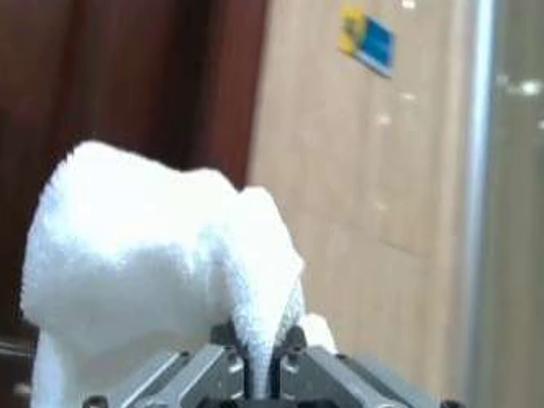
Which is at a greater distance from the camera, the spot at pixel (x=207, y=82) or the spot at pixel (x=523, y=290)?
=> The spot at pixel (x=523, y=290), by depth.
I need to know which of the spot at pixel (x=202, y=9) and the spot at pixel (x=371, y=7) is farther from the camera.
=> It would be the spot at pixel (x=371, y=7).
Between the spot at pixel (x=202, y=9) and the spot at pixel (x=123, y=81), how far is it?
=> Straight line: 13.3 centimeters.
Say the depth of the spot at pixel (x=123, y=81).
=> It's roughly 72.1 centimeters from the lens.
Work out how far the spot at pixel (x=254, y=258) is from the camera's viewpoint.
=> 18.1 centimeters, roughly.
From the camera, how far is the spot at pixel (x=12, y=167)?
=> About 63.5 centimeters from the camera.
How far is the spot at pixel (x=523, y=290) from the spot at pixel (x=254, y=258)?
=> That's roughly 87.4 centimeters.
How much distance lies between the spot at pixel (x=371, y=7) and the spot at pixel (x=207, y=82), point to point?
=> Best guess: 33.6 centimeters.
